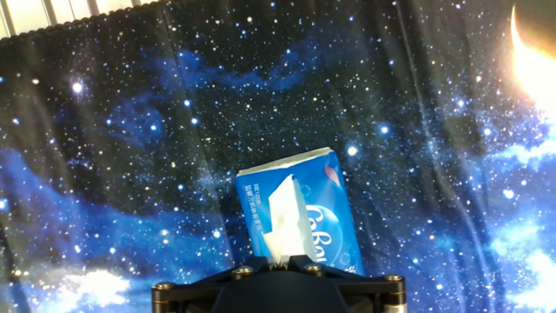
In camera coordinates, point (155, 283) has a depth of 39.2 cm.
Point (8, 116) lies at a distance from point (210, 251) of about 22.9 cm.
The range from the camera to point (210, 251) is 39.2 cm.
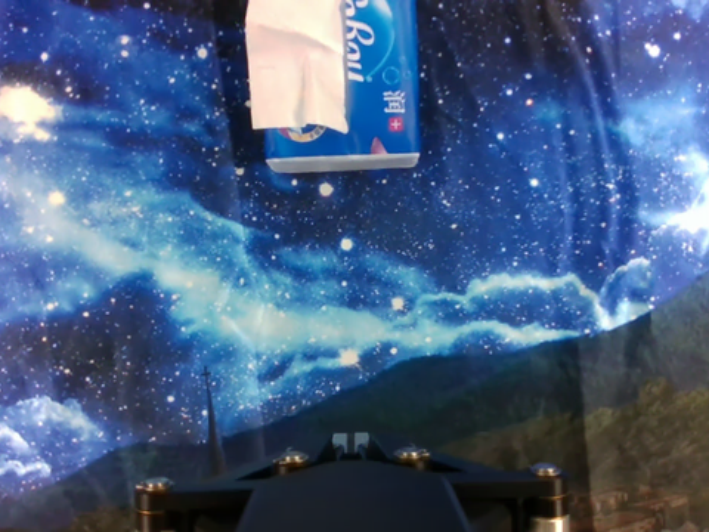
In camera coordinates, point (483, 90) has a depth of 44.4 cm.
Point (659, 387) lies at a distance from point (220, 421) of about 29.5 cm.
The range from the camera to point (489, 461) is 44.8 cm.
